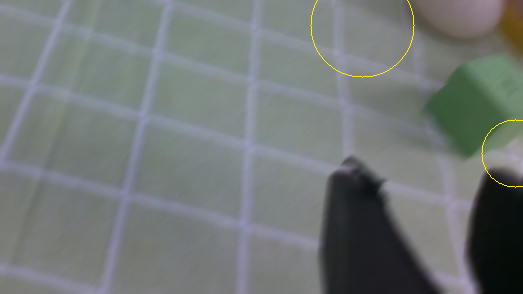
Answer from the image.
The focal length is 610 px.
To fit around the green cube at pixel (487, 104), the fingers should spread 0.05m.
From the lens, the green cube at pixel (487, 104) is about 0.30m away.
